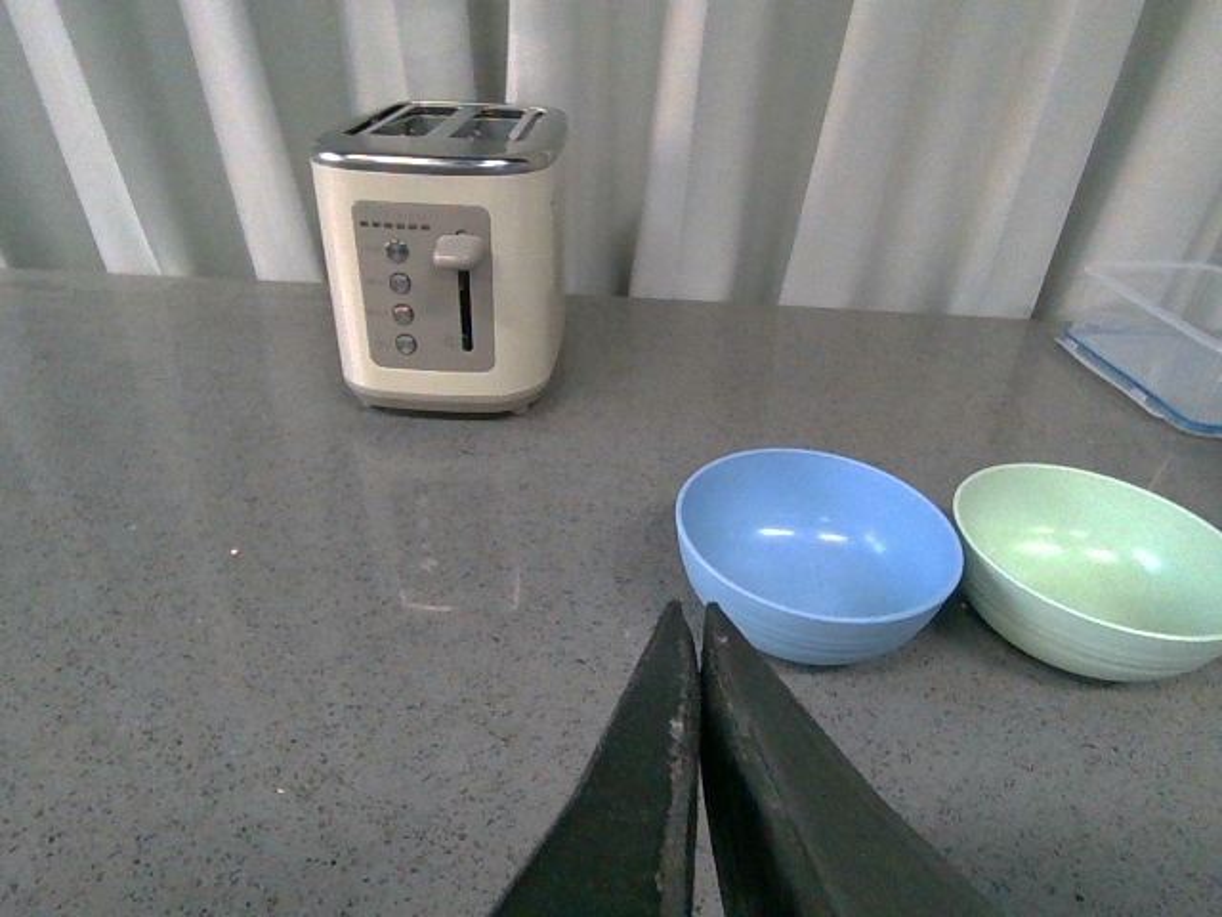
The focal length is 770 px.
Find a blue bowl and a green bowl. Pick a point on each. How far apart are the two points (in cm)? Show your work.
Blue bowl: pixel (820, 553), depth ≈ 40.5 cm
Green bowl: pixel (1093, 566), depth ≈ 40.4 cm
Difference across the image ≈ 14.7 cm
Depth difference = 40.5 - 40.4 = 0.1 cm
Distance = √(difference across the image² + depth difference²) = √(14.7² + 0.1²) = 14.7 cm
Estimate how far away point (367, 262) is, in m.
0.46
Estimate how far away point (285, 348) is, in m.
0.65
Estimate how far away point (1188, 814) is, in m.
0.29
